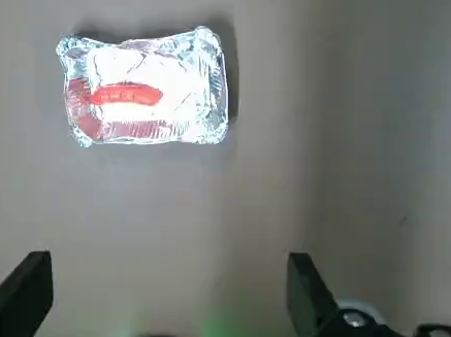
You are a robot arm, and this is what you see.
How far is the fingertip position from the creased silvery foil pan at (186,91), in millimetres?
429 millimetres.

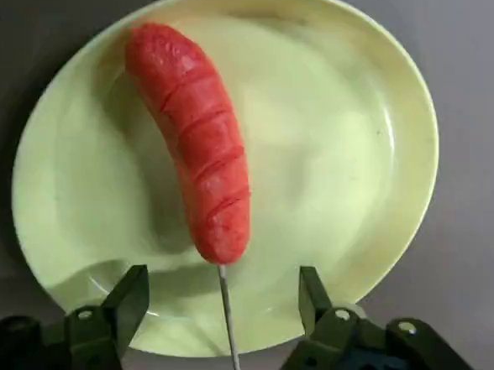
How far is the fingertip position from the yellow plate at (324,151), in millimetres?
78 millimetres.

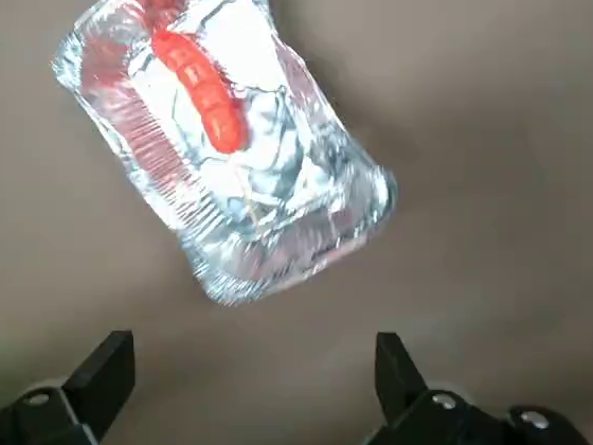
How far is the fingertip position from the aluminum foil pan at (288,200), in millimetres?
174 millimetres.

